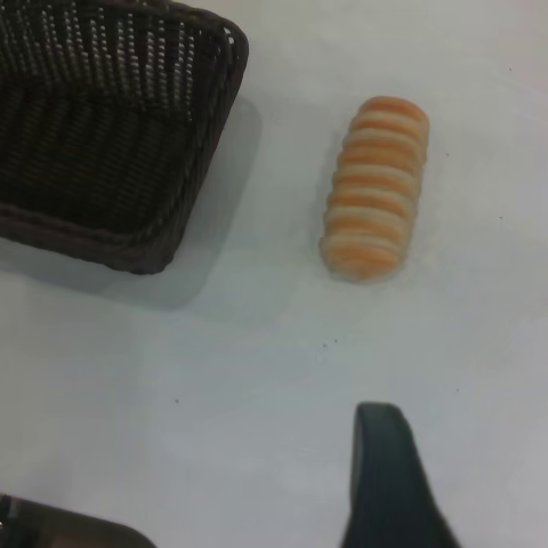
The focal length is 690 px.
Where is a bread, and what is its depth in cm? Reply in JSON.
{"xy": [375, 186], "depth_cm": 49.1}
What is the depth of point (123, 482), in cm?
47.1
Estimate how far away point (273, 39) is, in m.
0.60
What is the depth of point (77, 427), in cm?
48.8
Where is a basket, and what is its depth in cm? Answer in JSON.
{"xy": [48, 113], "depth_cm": 57.6}
